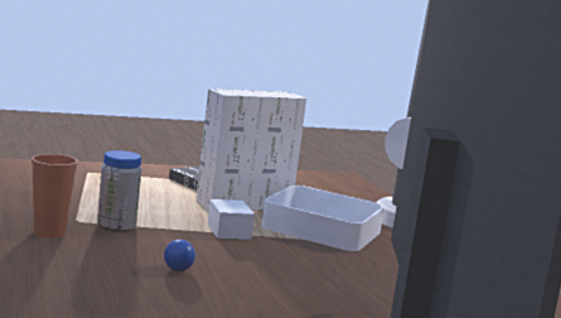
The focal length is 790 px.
is the tray at (319, 223) nearer to camera compared to the ball at (179, 255)
No.
At what distance from the camera does the box at (231, 218) appear, in m?
Around 1.23 meters.
Is the point at (145, 235) or the point at (154, 169) the nearer one?
The point at (145, 235).
please estimate depth for the jar at (119, 191)
(in m)
Around 1.17 meters.
Depth estimate for the point at (308, 198), please. (in m)
Around 1.43 meters.
The point at (488, 19) — depth, in m?
Around 0.66 meters.
Which is the more distant of the point at (187, 184) and the point at (335, 241)?
The point at (187, 184).
is the point at (216, 218) closer than 3 meters to the camera
Yes.
